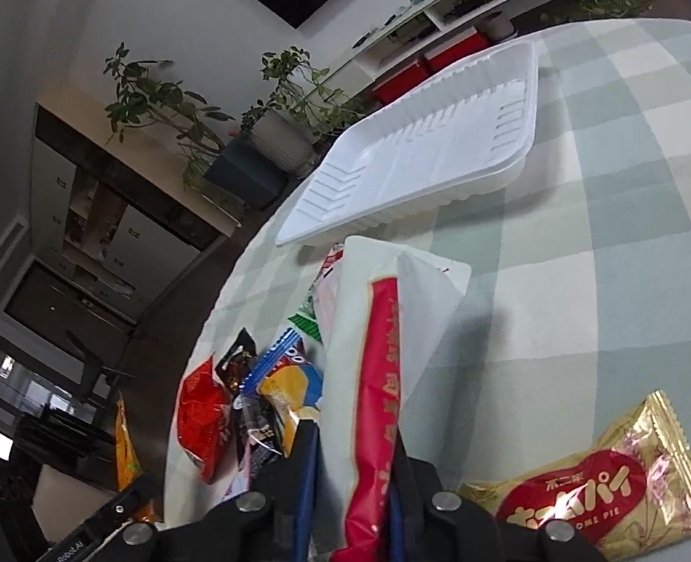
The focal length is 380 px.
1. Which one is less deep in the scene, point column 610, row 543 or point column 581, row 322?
point column 610, row 543
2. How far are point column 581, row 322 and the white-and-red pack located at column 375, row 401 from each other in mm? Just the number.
101
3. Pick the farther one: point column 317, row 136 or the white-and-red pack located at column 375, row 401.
point column 317, row 136
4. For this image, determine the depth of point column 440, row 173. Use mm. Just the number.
286
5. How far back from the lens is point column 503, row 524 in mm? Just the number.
66
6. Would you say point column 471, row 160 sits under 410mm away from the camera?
yes
